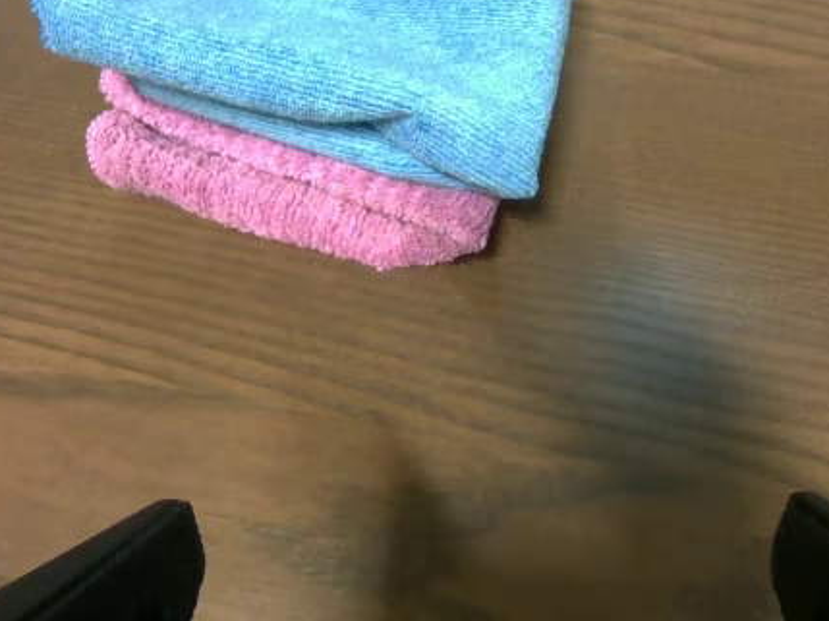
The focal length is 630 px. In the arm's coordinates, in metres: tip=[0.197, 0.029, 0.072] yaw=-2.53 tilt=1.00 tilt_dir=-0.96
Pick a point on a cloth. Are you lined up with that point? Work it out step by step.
Cloth: pixel (275, 190)
Where the gripper would land if lowered straight down: (469, 594)
Gap right in the image ≈ -0.068 m
Gap up in the image ≈ 0.124 m
Image right, in the arm's axes = (cos(yaw), sin(yaw)) = (cos(-2.53), sin(-2.53)) = (-0.819, -0.574)
Image up, in the arm's axes = (-sin(yaw), cos(yaw)) = (0.574, -0.819)
Move = gap right × image right + gap up × image up = -0.068 × (-0.819, -0.574) + 0.124 × (0.574, -0.819) = (0.127, -0.063) m
New position = tip + move = (0.197, 0.029) + (0.127, -0.063) = (0.324, -0.034) m
Distance to move = √(0.127² + (-0.063)²) = 0.142 m
Lined up (within 0.02 m)? 0.142 ≥ 0.02, so no
